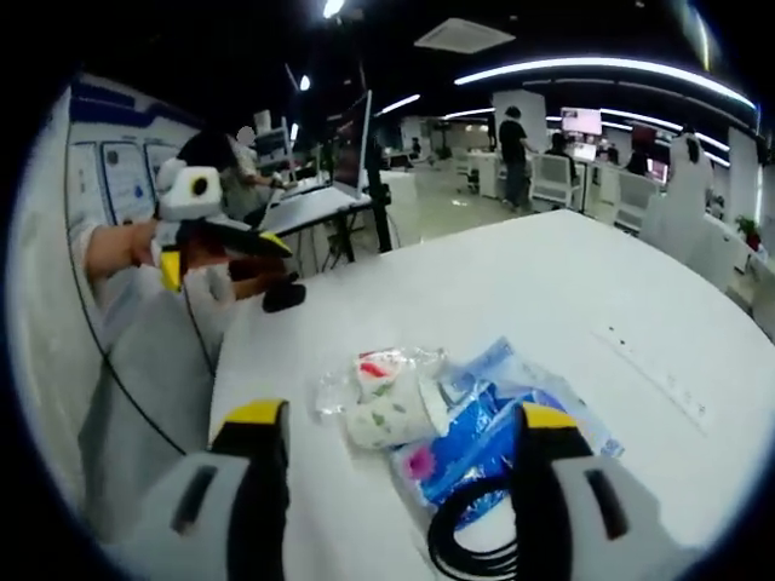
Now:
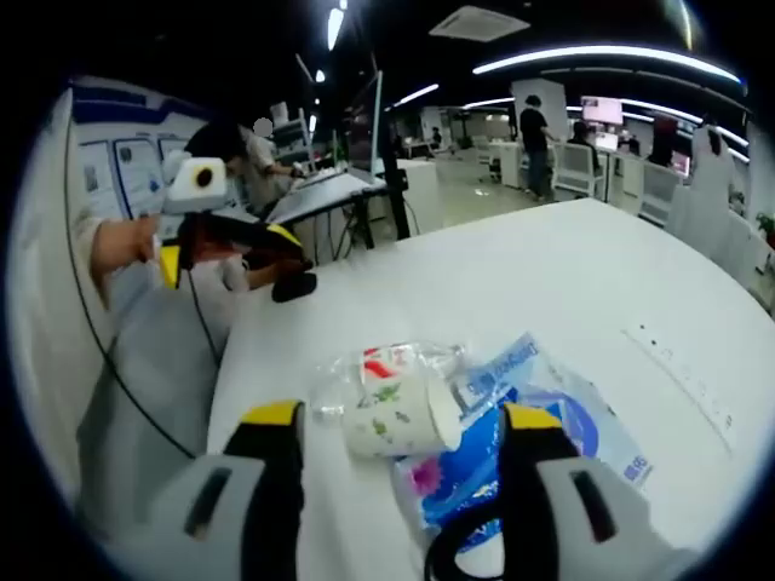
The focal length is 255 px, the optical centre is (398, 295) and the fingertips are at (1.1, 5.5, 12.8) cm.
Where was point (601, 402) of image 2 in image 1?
[572, 394]
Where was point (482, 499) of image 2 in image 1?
[471, 480]
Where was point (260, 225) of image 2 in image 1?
[253, 233]
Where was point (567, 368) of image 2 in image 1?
[539, 366]
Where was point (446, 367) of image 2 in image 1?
[432, 367]
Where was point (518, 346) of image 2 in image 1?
[496, 348]
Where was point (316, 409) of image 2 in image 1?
[314, 409]
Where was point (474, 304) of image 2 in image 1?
[454, 312]
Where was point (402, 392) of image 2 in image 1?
[397, 389]
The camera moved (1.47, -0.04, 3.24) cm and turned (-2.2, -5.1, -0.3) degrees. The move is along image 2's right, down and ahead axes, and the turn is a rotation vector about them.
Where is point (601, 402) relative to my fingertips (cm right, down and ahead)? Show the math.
In image 1: (572, 394)
Lens distortion: too large to triangulate
Depth ≈ 17.5 cm
Right of the camera ≈ 20.1 cm
Down from the camera ≈ 10.6 cm
Offset = (right, down, depth) - fingertips = (20.1, 10.6, 17.5) - (1.1, 5.5, 12.8) = (19.0, 5.1, 4.7) cm
Between the fingers? no
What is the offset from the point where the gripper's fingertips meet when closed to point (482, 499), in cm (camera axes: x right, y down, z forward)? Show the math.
In image 1: (471, 480)
Lens distortion: too large to triangulate
Depth ≈ 13.7 cm
Right of the camera ≈ 6.3 cm
Down from the camera ≈ 15.3 cm
Offset = (right, down, depth) - fingertips = (6.3, 15.3, 13.7) - (1.1, 5.5, 12.8) = (5.2, 9.8, 0.9) cm
Between the fingers? no
